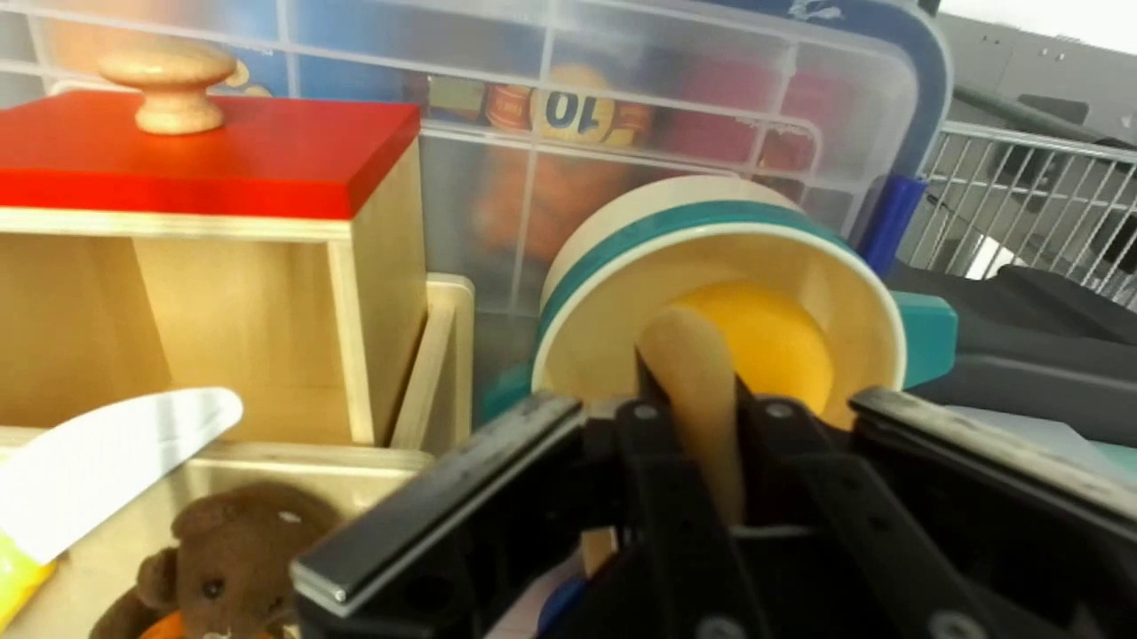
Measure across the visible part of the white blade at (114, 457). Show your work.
True span ≈ 2.4 cm
Edges: (83, 415), (141, 492)
Span in the image = √((141 − 83)² + (492 − 415)²) = 96 px
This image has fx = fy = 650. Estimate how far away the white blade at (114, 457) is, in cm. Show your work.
Depth = focal length × true span / span in the image = 650 × 2.4 / 96 = 16.2 cm
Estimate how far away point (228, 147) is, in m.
0.167
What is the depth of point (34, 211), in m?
0.145
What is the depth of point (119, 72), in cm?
16.4
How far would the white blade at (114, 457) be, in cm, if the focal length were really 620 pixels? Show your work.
Depth = focal length × true span / span in the image = 620 × 2.4 / 96 = 15.5 cm
